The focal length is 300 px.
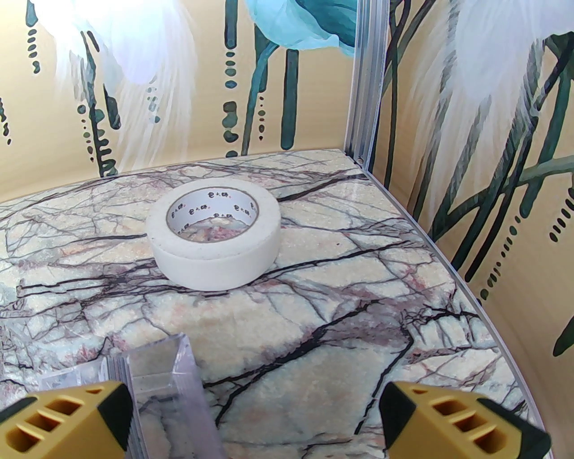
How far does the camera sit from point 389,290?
23.4 cm

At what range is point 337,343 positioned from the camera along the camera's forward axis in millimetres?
199

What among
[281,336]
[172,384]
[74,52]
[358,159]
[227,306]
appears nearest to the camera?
[172,384]

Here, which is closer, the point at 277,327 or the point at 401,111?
the point at 277,327

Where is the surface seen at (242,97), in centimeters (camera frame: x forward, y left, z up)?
(39.9, 2.3, 19.3)

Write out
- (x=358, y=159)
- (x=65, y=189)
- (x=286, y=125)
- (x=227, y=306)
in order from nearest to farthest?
(x=227, y=306) < (x=65, y=189) < (x=286, y=125) < (x=358, y=159)

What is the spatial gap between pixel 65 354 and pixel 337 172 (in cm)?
37.2

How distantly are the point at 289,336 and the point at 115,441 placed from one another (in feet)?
0.500

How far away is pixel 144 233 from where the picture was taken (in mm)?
290

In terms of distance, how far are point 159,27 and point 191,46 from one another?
0.179ft

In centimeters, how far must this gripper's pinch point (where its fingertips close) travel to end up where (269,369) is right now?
10.4

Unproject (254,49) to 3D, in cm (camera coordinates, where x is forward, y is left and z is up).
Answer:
(35.7, 0.7, 25.2)

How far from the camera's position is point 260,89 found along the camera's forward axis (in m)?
0.397

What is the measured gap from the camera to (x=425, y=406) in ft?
0.204

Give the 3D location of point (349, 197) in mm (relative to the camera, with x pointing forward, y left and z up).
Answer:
(341, -105, 40)

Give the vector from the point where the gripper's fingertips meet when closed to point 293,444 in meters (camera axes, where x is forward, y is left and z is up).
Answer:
(0.053, -0.018, -0.078)

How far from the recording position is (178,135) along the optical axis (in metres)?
0.410

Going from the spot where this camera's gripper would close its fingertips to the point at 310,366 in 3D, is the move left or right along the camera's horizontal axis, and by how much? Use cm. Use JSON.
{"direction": "right", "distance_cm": 3.2}

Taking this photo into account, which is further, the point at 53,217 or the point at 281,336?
the point at 53,217

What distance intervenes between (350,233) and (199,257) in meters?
0.155

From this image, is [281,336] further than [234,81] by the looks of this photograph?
No

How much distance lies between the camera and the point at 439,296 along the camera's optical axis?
0.225 metres

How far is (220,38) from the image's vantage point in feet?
1.107

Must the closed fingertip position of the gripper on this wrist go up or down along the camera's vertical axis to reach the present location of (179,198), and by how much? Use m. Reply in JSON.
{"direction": "up", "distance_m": 0.080}

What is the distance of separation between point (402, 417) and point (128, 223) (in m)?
0.305

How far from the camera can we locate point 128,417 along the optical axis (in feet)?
0.269

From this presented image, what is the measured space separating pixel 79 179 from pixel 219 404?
0.398 metres
